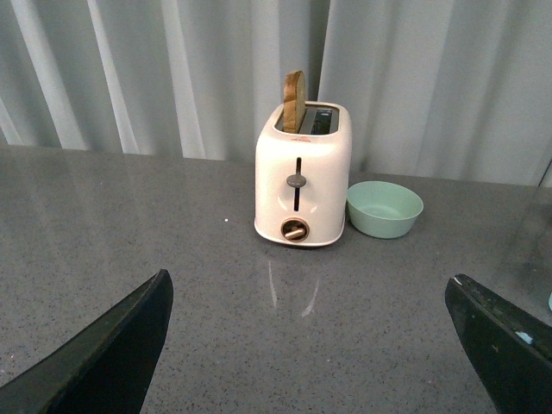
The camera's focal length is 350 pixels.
Prompt: Give the pixel coordinates of the cream toaster. If something is missing from the image, reply "missing".
Response: (x=302, y=177)

